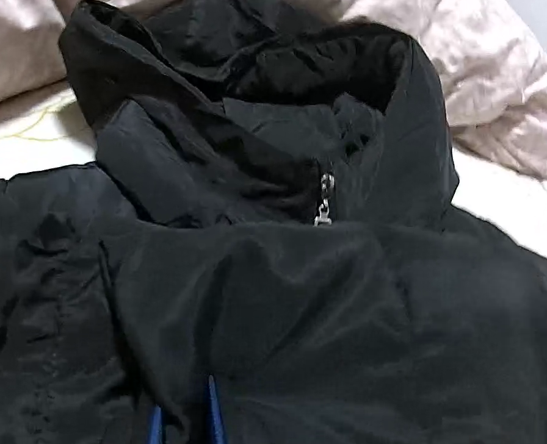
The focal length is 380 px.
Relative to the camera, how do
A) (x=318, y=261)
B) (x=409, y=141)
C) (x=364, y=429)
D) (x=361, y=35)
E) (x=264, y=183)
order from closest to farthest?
(x=364, y=429)
(x=318, y=261)
(x=264, y=183)
(x=409, y=141)
(x=361, y=35)

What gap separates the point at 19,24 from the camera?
0.220 m

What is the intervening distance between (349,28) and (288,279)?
26.6 cm

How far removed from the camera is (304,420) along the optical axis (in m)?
0.106

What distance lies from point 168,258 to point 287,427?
0.067m

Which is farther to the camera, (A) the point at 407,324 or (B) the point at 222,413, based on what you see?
(A) the point at 407,324

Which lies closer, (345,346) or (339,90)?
(345,346)

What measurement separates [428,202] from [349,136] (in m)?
0.076

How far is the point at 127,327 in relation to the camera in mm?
101

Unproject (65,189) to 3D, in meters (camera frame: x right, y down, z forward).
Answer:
(-0.099, -0.019, 0.161)

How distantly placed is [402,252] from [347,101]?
0.173 meters

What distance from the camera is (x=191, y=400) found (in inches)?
3.85

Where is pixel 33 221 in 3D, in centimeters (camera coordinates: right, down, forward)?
(-8.2, -0.3, 11.1)

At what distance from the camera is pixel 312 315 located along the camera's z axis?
0.128 m

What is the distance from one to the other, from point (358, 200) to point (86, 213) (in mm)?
149

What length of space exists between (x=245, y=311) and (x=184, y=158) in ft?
0.338

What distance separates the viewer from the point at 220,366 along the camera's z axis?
0.109 metres

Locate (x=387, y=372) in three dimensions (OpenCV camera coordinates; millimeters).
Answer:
(45, 53, 127)

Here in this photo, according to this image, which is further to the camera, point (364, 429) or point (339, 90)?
point (339, 90)

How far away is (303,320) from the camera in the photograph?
12.5 cm

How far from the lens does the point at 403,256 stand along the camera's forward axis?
0.176 metres

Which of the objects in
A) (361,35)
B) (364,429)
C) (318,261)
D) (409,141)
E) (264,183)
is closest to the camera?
(364,429)

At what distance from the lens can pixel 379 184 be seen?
231 mm
